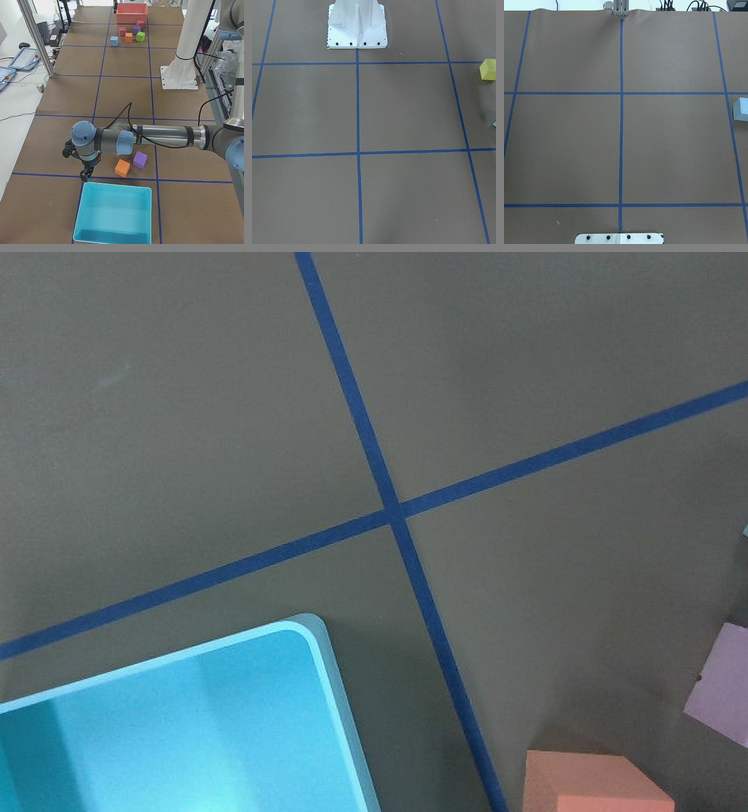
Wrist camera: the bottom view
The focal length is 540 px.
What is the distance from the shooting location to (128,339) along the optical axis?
348 mm

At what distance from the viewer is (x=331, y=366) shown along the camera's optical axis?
34.8 cm

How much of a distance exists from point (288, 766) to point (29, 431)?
10.76 inches

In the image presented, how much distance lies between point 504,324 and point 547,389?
0.050 meters

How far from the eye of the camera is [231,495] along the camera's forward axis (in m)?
0.348

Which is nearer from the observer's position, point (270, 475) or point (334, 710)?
point (334, 710)

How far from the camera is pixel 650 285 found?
346 mm

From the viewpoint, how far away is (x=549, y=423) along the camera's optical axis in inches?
13.67

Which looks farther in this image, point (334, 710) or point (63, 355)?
point (63, 355)

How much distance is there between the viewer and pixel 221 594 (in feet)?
1.145

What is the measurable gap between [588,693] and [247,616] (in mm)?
224

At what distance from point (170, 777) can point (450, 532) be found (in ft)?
0.779

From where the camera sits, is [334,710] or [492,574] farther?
[492,574]

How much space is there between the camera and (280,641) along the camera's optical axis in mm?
346

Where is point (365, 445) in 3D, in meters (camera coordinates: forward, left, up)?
(0.348, 0.006, 0.057)

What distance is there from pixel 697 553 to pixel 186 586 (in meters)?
0.329

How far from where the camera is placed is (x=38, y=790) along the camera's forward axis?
34.6 cm

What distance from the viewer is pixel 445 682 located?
13.72 inches

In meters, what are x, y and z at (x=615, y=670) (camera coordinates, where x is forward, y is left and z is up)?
(0.348, -0.155, -0.088)

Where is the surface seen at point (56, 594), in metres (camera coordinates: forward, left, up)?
(0.350, 0.205, -0.039)

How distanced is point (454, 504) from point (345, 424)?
0.086 m
